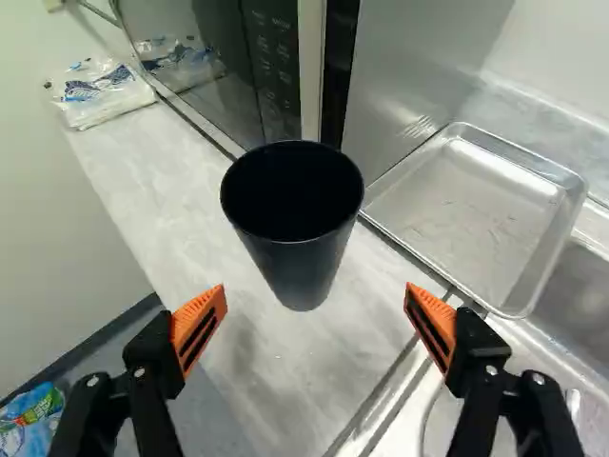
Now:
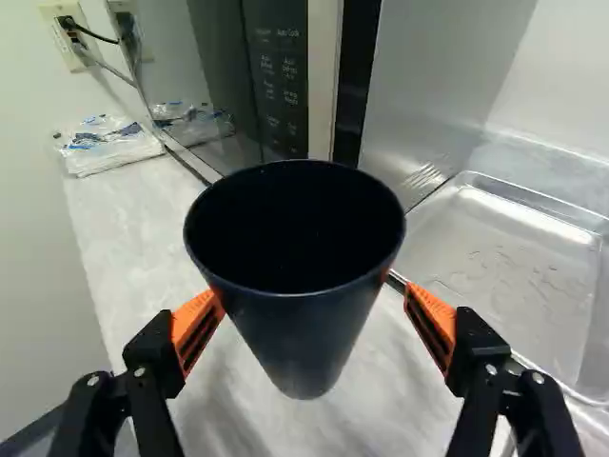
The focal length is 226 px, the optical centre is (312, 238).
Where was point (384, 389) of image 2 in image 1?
[360, 305]
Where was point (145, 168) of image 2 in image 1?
[141, 117]
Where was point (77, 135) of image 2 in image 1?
[68, 84]
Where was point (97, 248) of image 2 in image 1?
[119, 201]
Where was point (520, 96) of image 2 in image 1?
[519, 43]
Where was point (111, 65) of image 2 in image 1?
[93, 4]
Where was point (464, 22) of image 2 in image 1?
out of view
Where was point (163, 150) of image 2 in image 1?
[155, 98]
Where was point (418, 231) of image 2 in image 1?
[402, 184]
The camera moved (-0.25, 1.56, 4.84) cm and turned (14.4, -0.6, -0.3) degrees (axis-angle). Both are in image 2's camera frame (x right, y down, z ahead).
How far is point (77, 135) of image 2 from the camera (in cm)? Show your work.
Match in image 1: (68, 84)
Lens distortion: too large to triangulate
Depth ≈ 43.4 cm
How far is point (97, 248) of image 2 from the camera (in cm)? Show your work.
Match in image 1: (119, 201)
Lens distortion: small
With the camera's turn undone = (119, 201) rotated by (-14.4, 0.6, 0.3) degrees = (125, 257)
Shift in x = 125 - 97 = 28 px
Pixels from centre = 125 - 312 = -187 px
Depth = (focal length * move right - pixels from centre * move ahead) / shift = (226 * (-0.25) - (-187) * 4.84) / 28 = (-56.5 - (-905.08)) / 28 = 848.58 / 28 = 30.3 cm
